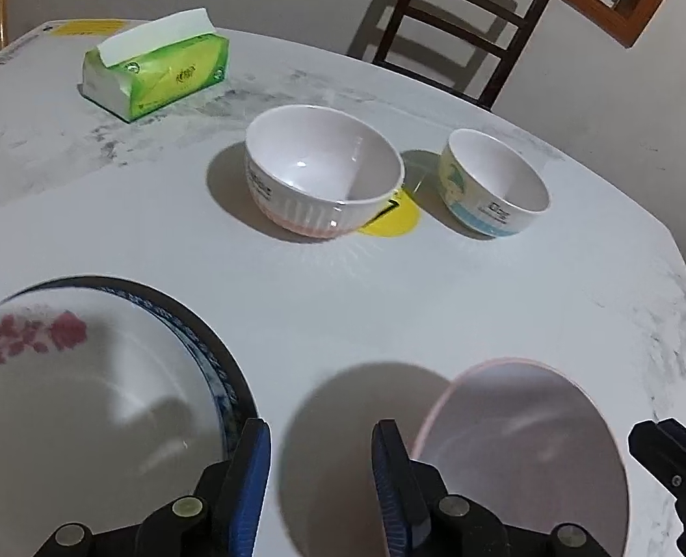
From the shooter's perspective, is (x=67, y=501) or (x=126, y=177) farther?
(x=126, y=177)

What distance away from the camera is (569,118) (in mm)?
1101

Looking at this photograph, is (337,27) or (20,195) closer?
(20,195)

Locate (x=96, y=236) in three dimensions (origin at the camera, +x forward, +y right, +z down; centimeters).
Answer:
(24.8, -17.5, -3.5)

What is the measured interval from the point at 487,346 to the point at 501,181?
0.194 meters

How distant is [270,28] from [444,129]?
0.785 metres

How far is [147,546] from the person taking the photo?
5.5 cm

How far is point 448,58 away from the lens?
40.40 inches

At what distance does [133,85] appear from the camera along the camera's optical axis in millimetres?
300

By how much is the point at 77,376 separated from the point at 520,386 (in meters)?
0.243

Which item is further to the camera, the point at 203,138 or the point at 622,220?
the point at 622,220

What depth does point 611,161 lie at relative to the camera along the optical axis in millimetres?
1193

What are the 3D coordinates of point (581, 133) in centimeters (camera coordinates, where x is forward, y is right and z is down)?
(113.3, 81.2, -51.9)

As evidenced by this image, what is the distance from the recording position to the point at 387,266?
30.9 cm

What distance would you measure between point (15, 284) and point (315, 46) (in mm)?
1066

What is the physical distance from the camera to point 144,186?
28.6cm

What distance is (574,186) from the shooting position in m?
0.543
